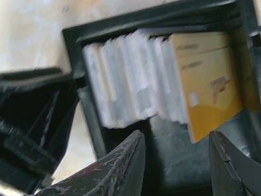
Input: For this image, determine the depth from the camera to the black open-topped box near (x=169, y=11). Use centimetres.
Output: 17.1 cm
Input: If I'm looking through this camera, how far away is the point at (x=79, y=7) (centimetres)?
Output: 26.3 cm
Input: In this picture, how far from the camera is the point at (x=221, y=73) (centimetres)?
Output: 20.7 cm
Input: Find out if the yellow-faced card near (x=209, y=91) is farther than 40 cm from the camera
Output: nope
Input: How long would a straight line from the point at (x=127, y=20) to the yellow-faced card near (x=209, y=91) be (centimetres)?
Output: 7.2 cm
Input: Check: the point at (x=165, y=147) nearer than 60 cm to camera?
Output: yep
